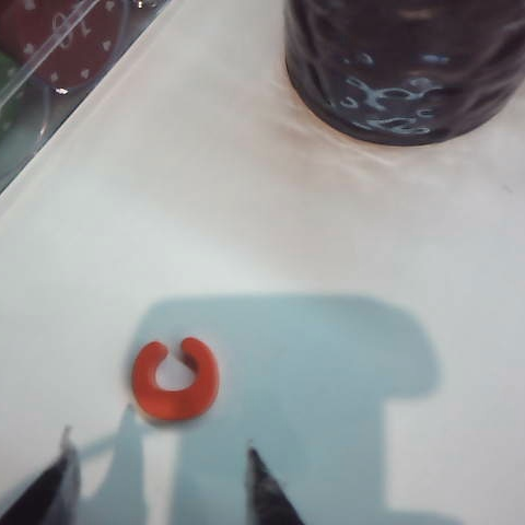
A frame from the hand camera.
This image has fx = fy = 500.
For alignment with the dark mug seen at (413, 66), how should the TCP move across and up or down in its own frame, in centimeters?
right: 5.6cm / up: 6.0cm
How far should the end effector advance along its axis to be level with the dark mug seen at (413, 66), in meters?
0.061m
